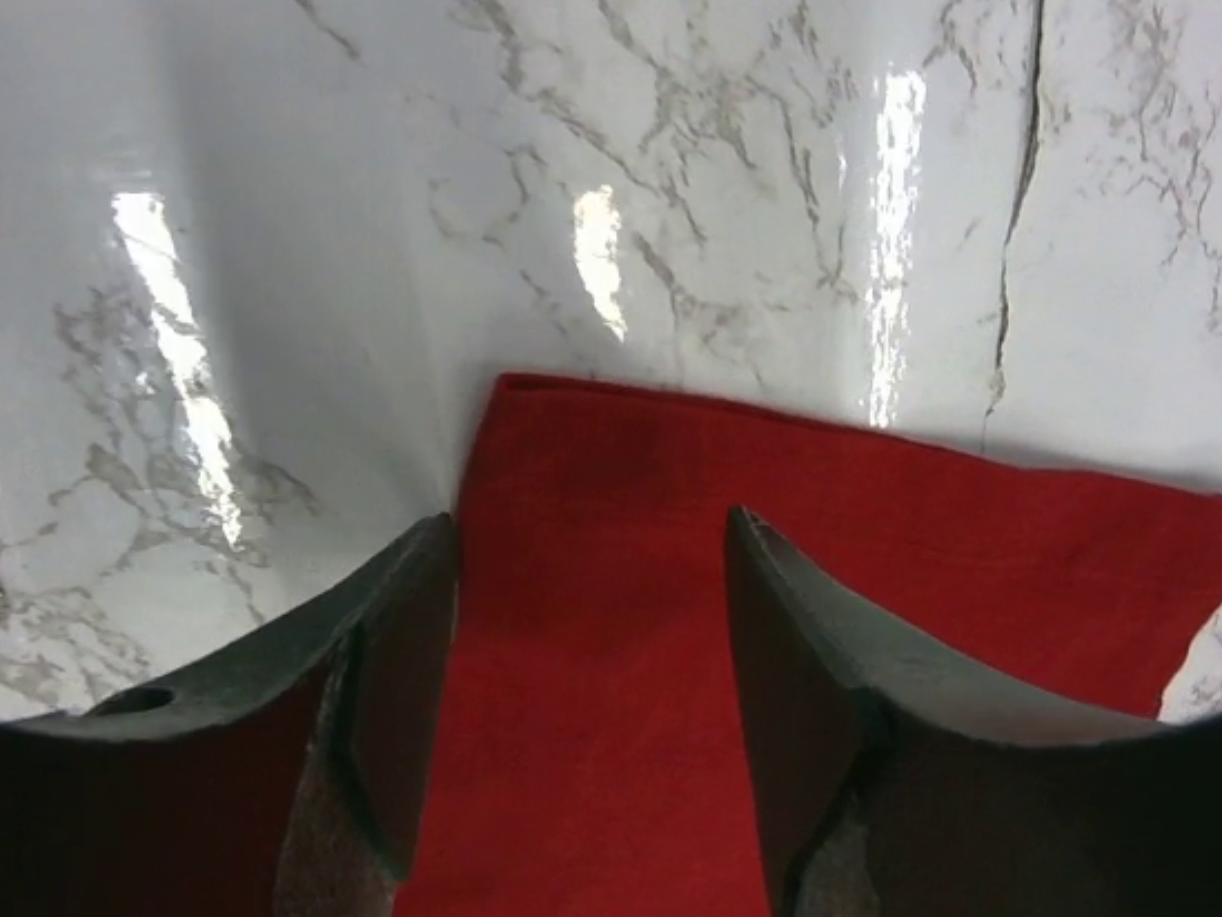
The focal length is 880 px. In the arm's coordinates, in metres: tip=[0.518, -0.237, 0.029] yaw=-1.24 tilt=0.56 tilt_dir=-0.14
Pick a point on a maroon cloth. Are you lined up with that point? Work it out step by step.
Maroon cloth: pixel (590, 829)
Spot straight below the gripper: (573, 507)
Gap right in the image ≈ 0.003 m
Gap up in the image ≈ -0.083 m
Image right, in the arm's axes = (cos(yaw), sin(yaw)) = (cos(-1.24), sin(-1.24)) = (0.325, -0.946)
Image up, in the arm's axes = (-sin(yaw), cos(yaw)) = (0.946, 0.325)
Move = gap right × image right + gap up × image up = 0.003 × (0.325, -0.946) + (-0.083) × (0.946, 0.325) = (-0.078, -0.030) m
Target = tip + move = (0.518, -0.237) + (-0.078, -0.030) = (0.440, -0.267) m
Distance to move = √((-0.078)² + (-0.030)²) = 0.084 m
Lined up (within 0.02 m)? 0.084 ≥ 0.02, so no
